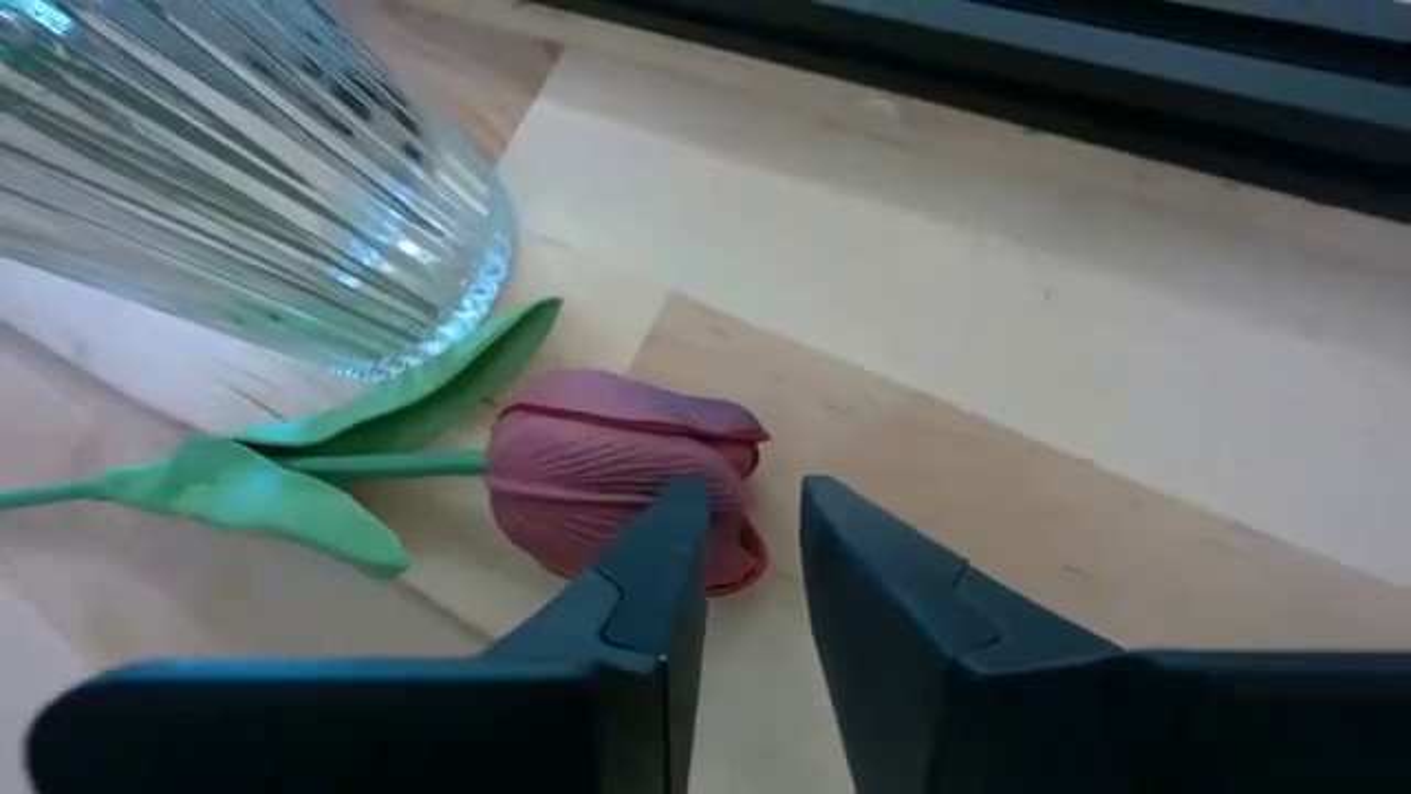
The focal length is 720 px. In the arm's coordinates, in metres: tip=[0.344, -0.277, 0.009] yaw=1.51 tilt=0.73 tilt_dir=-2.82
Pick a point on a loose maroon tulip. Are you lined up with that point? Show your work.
Loose maroon tulip: at (618, 468)
Going straight down, the gripper lands at: (792, 523)
Gap right in the picture ≈ -0.022 m
Gap up in the picture ≈ 0.007 m
Picture right, in the arm's axes = (cos(yaw), sin(yaw)) = (cos(1.51), sin(1.51)) = (0.061, 0.998)
Picture up, in the arm's axes = (-sin(yaw), cos(yaw)) = (-0.998, 0.061)
Move = gap right × picture right + gap up × picture up = -0.022 × (0.061, 0.998) + 0.007 × (-0.998, 0.061) = (-0.008, -0.022) m
New position = tip + move = (0.344, -0.277) + (-0.008, -0.022) = (0.336, -0.299) m
Distance to move = √((-0.008)² + (-0.022)²) = 0.023 m
Lined up (within 0.02 m)? 0.023 ≥ 0.02, so no
